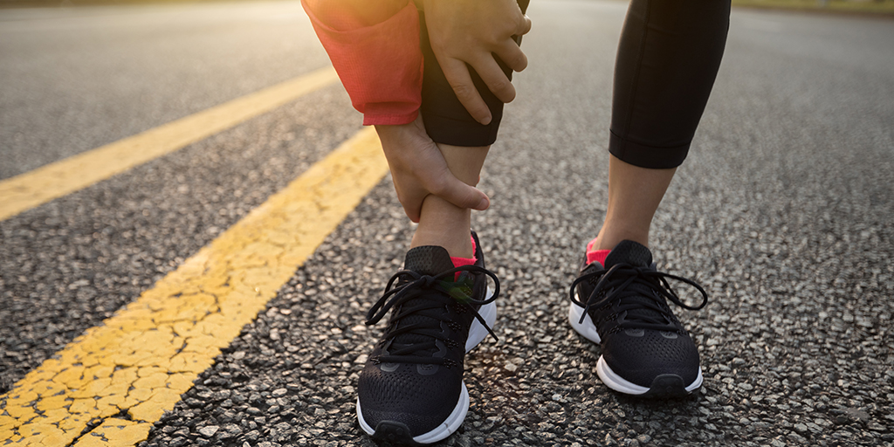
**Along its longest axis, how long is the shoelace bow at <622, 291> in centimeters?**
13.9

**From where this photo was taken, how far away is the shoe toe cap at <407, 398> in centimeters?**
63.7

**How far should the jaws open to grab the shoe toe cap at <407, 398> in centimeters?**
8.7

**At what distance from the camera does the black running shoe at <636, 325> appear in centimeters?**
71.4

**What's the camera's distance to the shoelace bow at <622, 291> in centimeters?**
74.6

